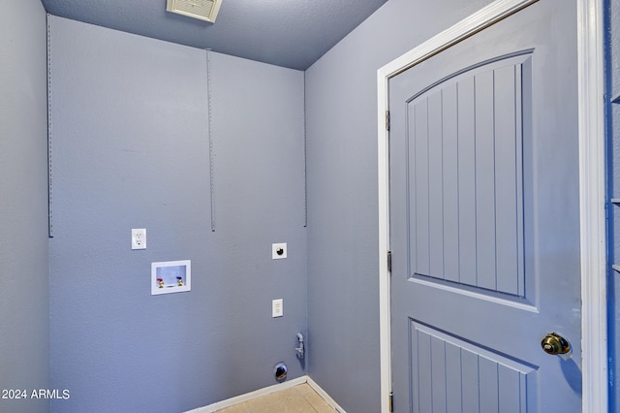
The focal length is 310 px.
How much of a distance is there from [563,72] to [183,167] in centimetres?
197

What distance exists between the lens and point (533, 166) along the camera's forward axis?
104 cm

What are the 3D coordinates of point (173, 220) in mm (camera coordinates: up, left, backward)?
(-92, 892, -2014)

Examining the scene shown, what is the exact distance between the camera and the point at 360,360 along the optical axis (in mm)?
1863

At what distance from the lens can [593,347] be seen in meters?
0.89

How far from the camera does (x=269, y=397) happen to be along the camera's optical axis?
2232 millimetres

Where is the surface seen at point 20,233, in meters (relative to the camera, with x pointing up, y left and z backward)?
(-0.11, 1.22, -1.30)

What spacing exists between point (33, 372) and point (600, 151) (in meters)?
2.36

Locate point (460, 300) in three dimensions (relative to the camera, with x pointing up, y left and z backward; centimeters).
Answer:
(-39, -63, -128)

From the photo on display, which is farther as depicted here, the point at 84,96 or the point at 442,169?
the point at 84,96

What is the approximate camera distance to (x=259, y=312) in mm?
2277

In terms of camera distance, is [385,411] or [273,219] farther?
[273,219]

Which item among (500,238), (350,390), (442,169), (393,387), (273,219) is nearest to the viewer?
(500,238)

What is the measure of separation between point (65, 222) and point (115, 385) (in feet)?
3.33

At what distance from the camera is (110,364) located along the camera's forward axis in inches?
72.5

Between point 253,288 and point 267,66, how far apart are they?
1671mm

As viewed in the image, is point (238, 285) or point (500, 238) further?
point (238, 285)

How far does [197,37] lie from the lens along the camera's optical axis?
196 cm

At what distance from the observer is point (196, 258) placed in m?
2.07

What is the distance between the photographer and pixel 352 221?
194 cm

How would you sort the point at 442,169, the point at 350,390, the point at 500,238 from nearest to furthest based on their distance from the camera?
1. the point at 500,238
2. the point at 442,169
3. the point at 350,390

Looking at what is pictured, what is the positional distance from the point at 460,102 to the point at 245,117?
4.87 feet

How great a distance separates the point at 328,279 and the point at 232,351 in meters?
0.85
